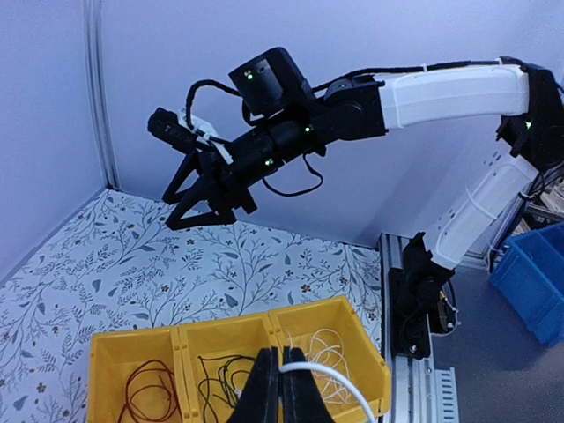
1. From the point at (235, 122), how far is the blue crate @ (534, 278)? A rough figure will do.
70 centimeters.
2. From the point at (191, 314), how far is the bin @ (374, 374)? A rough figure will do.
30 centimeters.
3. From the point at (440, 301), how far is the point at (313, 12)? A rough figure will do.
58 centimeters.
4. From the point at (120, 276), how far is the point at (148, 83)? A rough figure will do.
42 centimeters.
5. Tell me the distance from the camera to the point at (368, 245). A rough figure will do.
71 centimeters.
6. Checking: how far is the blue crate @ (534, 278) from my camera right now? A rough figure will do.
43 centimeters.
